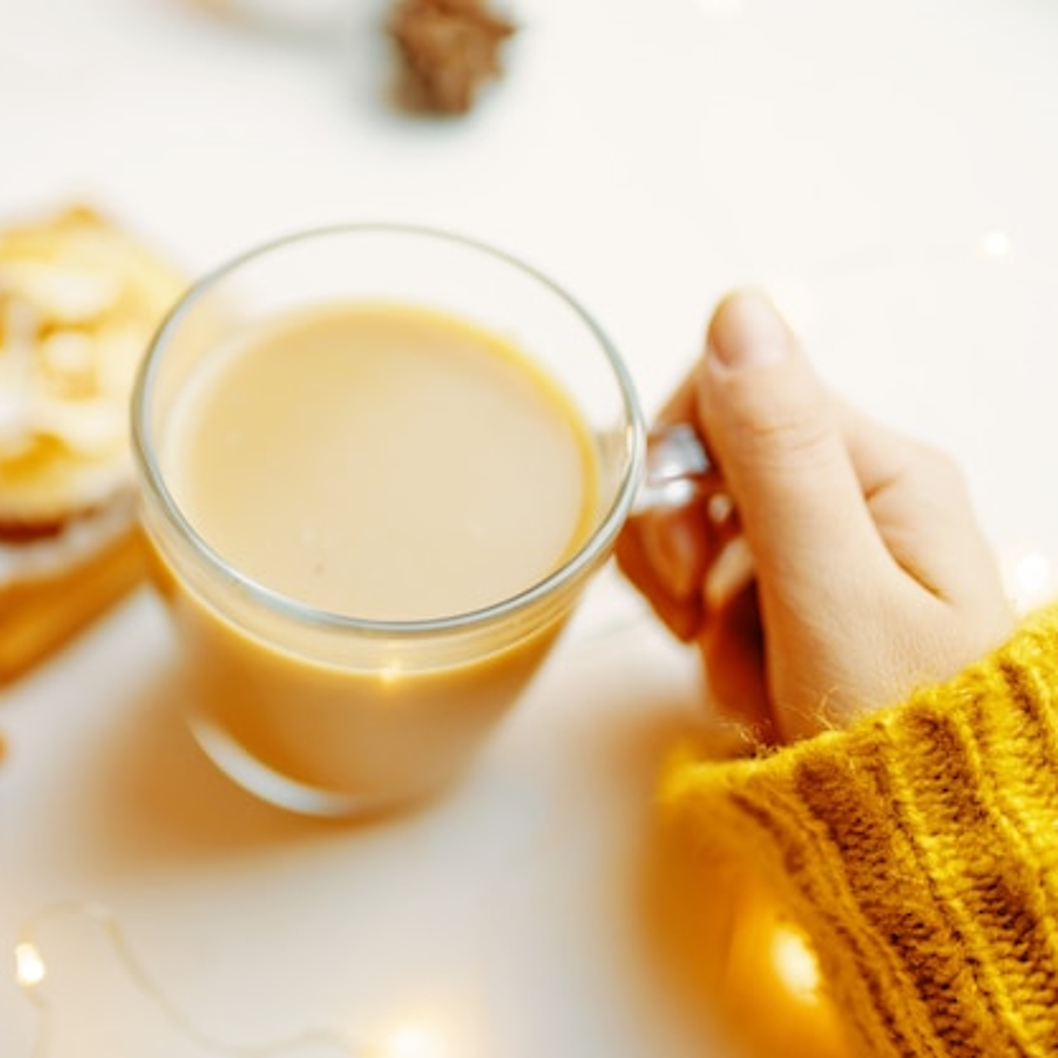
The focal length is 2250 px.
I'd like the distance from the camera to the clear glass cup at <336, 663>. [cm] Maybe 35.5 cm.
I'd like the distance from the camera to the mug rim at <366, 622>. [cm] Maybe 33.8 cm.
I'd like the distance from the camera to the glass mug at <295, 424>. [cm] Maybe 38.2 cm.
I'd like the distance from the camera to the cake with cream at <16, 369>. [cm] Maybe 43.7 cm.
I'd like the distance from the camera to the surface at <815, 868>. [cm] Maybe 36.0 cm.
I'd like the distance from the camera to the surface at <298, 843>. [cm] Maybe 40.4 cm.
